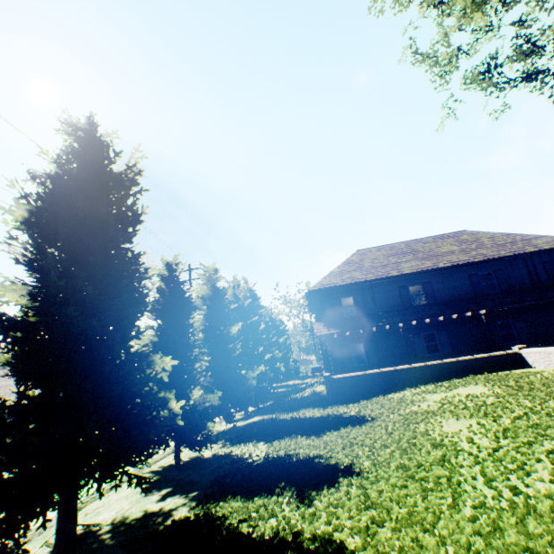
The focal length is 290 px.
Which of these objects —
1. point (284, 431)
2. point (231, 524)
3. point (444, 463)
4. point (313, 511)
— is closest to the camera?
point (313, 511)

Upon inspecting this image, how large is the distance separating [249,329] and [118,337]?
52.4 feet

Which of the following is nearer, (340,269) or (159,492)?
(159,492)

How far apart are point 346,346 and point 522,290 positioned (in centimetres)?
1273

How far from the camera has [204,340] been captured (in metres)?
17.6

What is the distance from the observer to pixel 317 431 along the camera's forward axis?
36.4 feet

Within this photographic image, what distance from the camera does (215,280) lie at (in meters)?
19.8

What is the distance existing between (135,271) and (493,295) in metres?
22.4

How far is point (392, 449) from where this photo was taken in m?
6.82

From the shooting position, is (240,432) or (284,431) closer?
(284,431)

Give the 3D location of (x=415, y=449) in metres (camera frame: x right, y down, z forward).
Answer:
(3.07, 3.84, 6.31)

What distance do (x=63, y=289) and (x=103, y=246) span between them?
1.70m

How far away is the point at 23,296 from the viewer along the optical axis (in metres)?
8.34

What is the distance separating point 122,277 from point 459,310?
20.2 m

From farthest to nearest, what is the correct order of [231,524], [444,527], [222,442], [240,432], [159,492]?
[240,432]
[222,442]
[159,492]
[231,524]
[444,527]

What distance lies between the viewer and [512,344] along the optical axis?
1921 centimetres

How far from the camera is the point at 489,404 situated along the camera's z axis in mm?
8462

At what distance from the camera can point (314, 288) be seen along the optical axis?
2216cm

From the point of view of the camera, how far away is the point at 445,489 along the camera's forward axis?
4471mm

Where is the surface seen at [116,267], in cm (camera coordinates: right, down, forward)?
(-454, -27, 820)

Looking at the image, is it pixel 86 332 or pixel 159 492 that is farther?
pixel 159 492

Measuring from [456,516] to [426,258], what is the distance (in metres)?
22.1

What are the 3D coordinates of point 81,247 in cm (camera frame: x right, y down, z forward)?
(-577, -86, 856)
